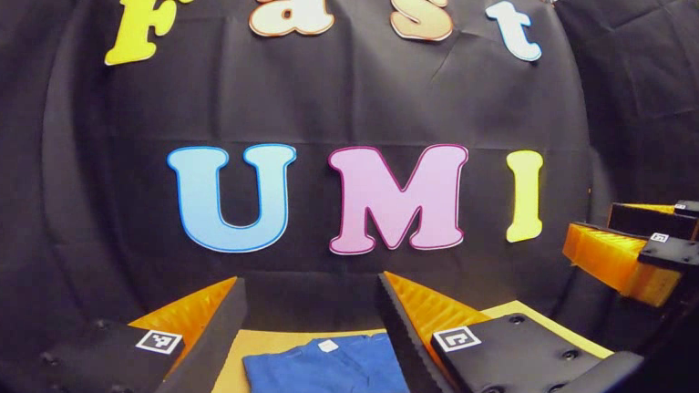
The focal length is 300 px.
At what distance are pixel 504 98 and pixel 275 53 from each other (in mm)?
658

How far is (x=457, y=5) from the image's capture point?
66.5 cm

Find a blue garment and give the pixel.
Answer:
(325, 372)

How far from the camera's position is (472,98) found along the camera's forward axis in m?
0.698

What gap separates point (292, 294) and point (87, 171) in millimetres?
768

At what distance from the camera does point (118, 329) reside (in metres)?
0.070

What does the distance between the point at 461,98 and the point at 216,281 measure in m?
0.878

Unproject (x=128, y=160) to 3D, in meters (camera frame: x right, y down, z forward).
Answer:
(-0.634, -0.094, 0.658)

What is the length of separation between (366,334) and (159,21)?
1246 mm

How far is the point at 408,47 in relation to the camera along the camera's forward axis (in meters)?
0.677

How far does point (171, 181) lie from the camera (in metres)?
0.680

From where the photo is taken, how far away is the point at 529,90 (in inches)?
27.90

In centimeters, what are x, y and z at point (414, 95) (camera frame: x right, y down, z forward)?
(17.3, -28.8, 69.5)

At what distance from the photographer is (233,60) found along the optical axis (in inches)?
25.41

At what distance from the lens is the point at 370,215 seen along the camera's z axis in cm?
73.9
